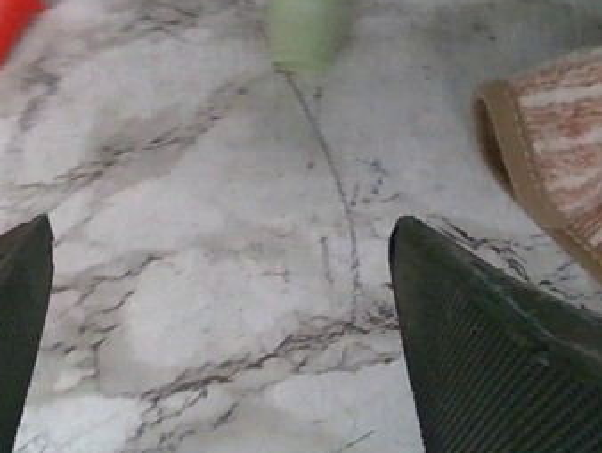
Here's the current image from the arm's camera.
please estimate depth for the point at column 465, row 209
272 millimeters
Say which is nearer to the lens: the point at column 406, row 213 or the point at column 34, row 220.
the point at column 34, row 220
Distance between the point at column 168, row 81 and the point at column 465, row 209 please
130 millimeters
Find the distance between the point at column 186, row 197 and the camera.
277 millimeters
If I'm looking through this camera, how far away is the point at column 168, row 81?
285 millimeters
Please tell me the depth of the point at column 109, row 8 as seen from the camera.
293 millimeters
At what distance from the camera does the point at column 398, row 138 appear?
277 millimeters
